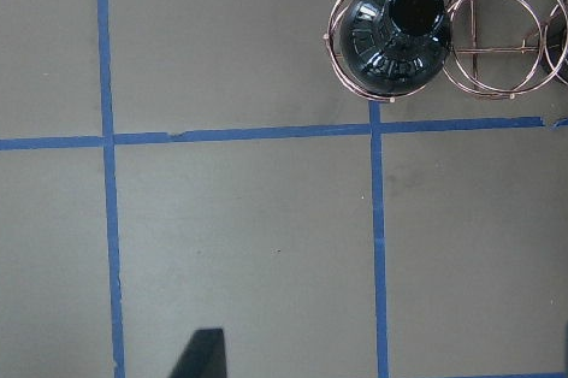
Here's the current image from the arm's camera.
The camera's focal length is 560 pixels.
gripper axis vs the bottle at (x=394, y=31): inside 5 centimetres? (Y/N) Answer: N
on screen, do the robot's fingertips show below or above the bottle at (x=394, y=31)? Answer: below
